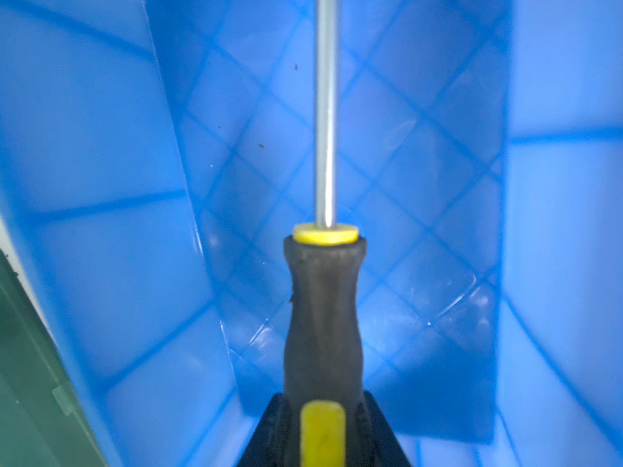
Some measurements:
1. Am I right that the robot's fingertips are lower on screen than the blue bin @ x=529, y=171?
yes
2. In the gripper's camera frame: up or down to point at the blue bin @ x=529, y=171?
up
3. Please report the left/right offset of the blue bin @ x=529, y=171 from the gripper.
58 mm right
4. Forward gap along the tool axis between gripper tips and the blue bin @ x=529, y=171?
12 mm
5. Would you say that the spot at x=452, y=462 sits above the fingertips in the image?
no
